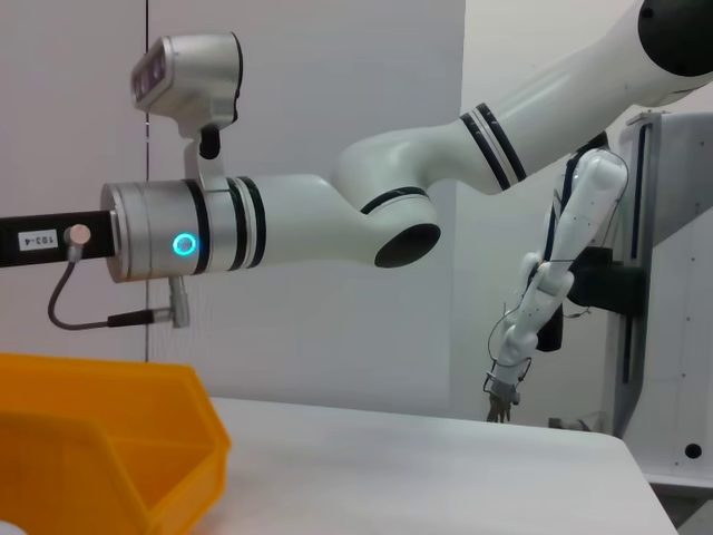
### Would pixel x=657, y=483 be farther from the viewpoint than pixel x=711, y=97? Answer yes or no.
No.

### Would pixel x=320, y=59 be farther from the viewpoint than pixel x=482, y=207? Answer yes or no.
No.

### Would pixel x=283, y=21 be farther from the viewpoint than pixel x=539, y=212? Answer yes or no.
No.

